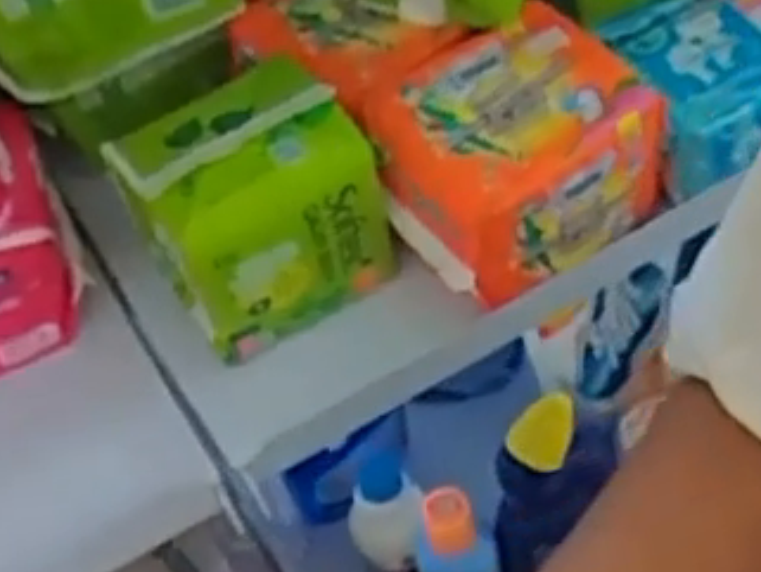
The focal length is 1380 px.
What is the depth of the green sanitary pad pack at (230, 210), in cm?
61.6
